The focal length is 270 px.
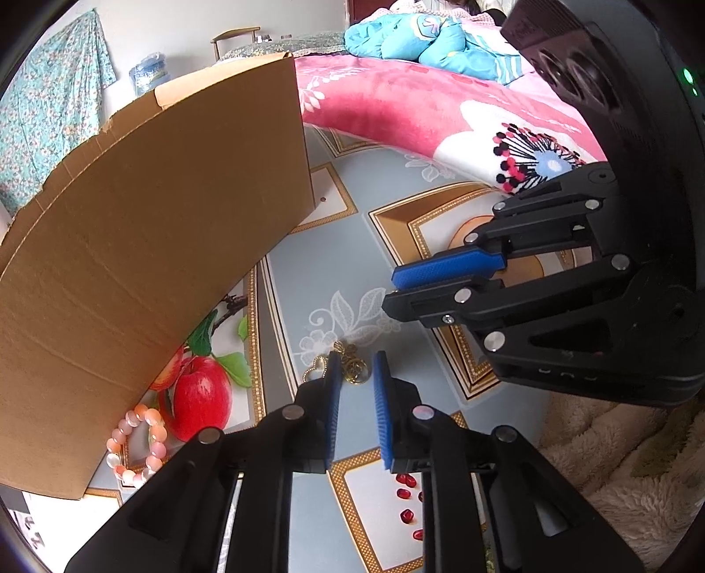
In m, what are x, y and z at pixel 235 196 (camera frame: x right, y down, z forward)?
(-0.058, -0.050, 0.119)

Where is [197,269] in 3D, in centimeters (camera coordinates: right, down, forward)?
(-7.9, -1.4, 12.1)

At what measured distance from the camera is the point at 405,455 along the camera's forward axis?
0.213ft

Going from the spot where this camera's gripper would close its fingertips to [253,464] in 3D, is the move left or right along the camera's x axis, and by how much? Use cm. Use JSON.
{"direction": "left", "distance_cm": 2.5}

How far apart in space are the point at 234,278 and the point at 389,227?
0.338ft

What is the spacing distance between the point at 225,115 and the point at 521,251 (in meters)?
0.146

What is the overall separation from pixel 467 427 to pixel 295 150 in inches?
6.72

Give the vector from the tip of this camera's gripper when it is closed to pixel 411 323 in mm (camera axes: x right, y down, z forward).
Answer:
(31, -21, 7)

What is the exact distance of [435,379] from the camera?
0.399 ft

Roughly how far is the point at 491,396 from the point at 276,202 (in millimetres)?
158

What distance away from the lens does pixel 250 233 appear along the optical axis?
0.470ft

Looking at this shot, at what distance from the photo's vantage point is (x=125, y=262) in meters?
0.081

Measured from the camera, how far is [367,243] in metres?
0.167

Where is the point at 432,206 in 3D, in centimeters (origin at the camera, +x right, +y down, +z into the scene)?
(5.5, -6.2, 17.4)

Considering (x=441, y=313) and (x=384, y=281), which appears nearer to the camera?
(x=441, y=313)

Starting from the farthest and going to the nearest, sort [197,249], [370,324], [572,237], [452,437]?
[370,324], [197,249], [572,237], [452,437]

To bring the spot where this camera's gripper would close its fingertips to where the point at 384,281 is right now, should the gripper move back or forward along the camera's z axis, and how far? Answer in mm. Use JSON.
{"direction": "forward", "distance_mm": 22}

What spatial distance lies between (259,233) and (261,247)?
1.1 centimetres

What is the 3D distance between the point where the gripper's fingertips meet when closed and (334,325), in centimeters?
2.4

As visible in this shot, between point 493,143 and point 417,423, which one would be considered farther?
point 493,143

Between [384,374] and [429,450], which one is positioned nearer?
[429,450]

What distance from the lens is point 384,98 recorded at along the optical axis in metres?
0.259

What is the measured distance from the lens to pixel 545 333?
63 mm

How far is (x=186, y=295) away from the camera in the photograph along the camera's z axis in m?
0.121

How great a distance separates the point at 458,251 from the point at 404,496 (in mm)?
114

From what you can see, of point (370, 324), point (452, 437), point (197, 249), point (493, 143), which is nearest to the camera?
point (452, 437)

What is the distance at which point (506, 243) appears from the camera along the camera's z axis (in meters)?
0.110
